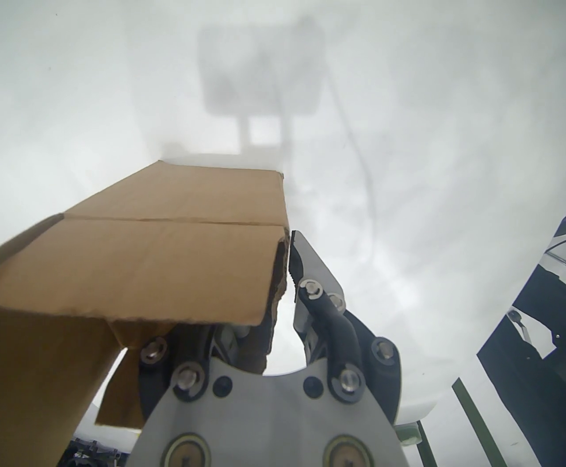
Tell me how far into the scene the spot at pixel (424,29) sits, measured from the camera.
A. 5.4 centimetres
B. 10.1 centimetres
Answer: B
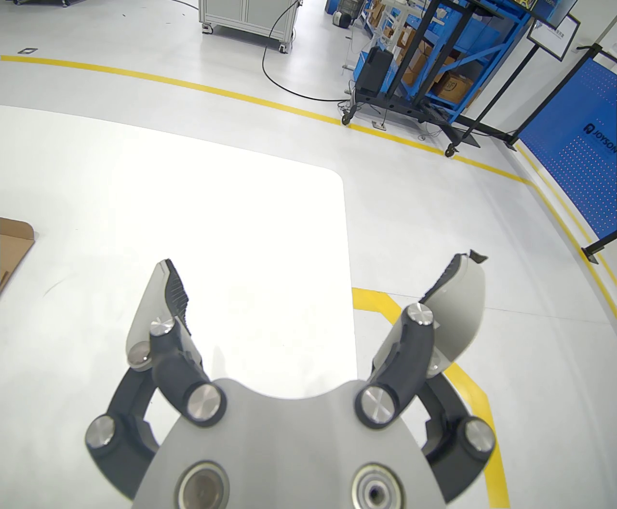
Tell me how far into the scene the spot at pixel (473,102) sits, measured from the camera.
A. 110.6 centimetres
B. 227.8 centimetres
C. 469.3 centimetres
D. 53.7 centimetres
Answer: B
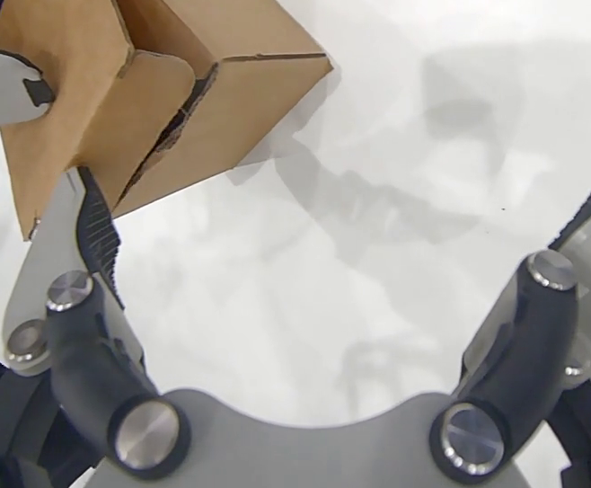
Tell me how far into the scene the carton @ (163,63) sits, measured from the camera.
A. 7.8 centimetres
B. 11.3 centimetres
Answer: B
